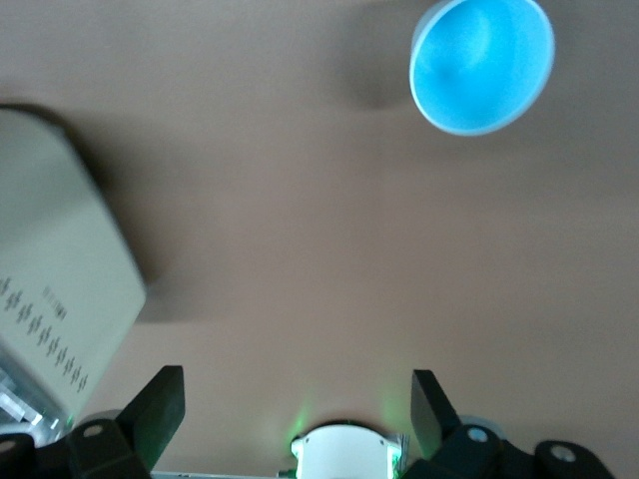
What is the depth value of the gripped blue cup @ column 482, row 54? -> The gripped blue cup @ column 482, row 54 has a depth from the camera of 28.0 cm.
how much sideways and how much vertical for the gripper to target the gripped blue cup @ column 482, row 54 -> The horizontal and vertical correction to target the gripped blue cup @ column 482, row 54 is 12.7 cm right and 18.9 cm up.
